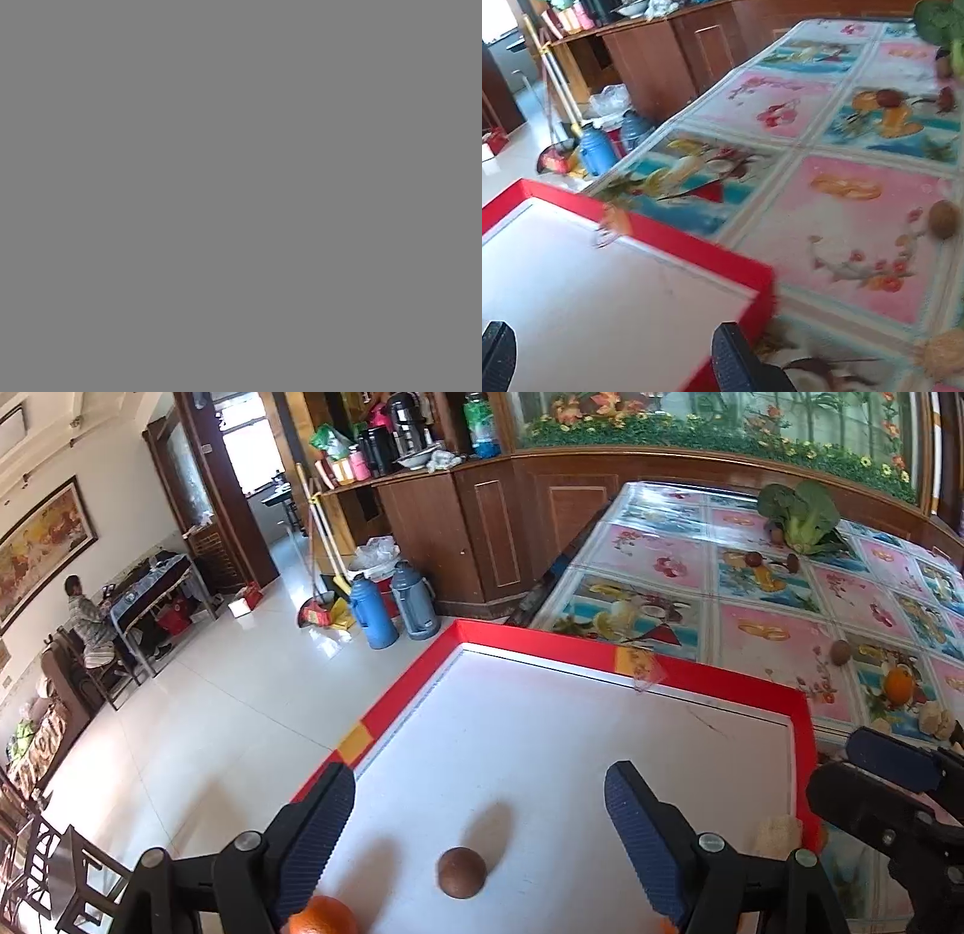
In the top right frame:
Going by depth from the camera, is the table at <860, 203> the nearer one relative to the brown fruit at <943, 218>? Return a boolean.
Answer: False
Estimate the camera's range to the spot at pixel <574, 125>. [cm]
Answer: The depth is 210.2 centimeters.
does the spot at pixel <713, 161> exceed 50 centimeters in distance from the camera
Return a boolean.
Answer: False
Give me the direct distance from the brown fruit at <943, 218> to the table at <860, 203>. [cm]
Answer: Roughly 6.4 centimeters.
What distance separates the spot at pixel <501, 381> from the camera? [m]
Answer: About 0.081 meters.
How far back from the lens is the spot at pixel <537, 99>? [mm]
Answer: 3685 millimeters or so.
